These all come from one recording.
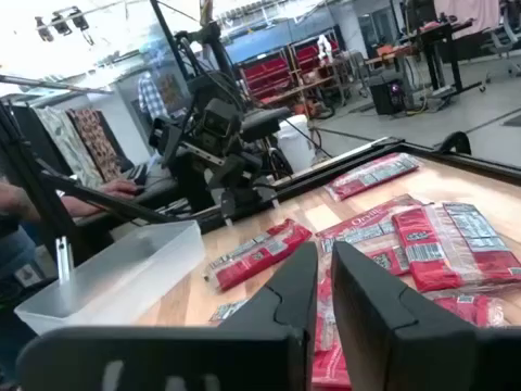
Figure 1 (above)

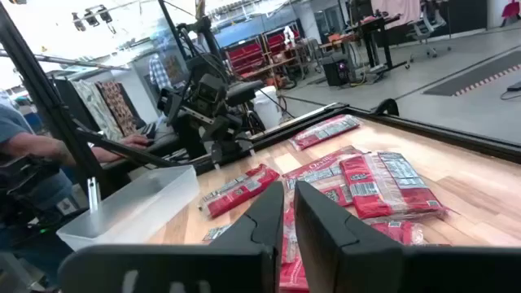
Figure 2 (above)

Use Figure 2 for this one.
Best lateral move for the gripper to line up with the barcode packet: right.
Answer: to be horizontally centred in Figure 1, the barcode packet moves left.
